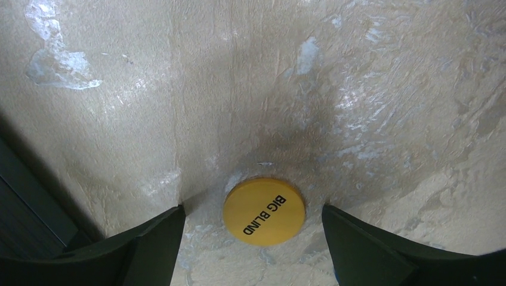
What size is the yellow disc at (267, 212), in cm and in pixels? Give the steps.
Actual size ≈ 4.6 cm
Edges: (223, 212), (304, 212)
Apparent size = 304 − 223 = 81 px
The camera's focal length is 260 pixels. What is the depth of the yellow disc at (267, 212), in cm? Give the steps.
Depth = focal length × actual size ÷ apparent size = 260 × 4.6 ÷ 81 = 14.8 cm
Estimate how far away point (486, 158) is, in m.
0.137
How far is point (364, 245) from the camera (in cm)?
9.2
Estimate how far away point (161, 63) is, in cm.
11.7
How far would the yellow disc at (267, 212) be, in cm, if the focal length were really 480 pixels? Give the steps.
Depth = focal length × actual size ÷ apparent size = 480 × 4.6 ÷ 81 = 27.3 cm
